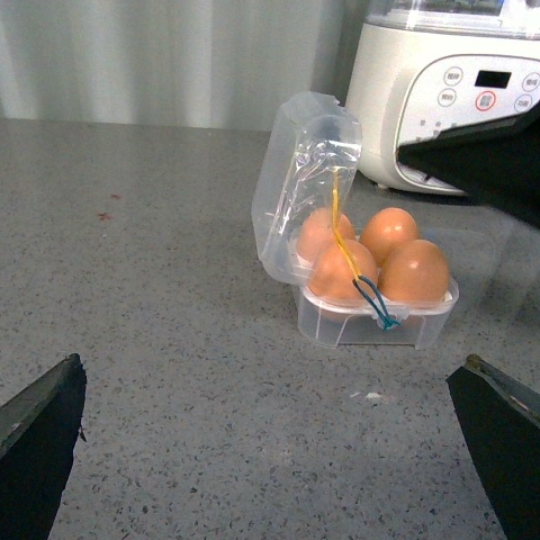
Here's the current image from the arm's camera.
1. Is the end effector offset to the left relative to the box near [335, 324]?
yes
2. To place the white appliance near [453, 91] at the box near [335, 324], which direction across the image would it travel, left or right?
left
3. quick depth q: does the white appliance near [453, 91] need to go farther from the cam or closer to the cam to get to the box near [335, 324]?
closer
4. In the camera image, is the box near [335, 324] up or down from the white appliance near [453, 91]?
down
